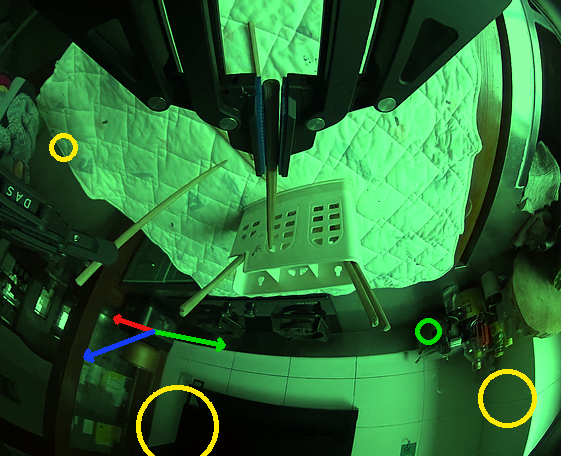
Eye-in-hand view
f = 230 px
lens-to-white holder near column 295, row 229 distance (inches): 11.9
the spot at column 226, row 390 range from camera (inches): 38.7
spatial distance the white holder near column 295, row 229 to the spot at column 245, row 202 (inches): 5.1
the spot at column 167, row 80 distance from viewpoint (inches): 2.3
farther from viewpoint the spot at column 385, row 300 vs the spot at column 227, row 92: spot at column 385, row 300
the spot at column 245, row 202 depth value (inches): 15.5
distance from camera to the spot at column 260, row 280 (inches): 13.8
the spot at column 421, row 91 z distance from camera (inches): 8.1
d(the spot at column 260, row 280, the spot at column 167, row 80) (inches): 12.6
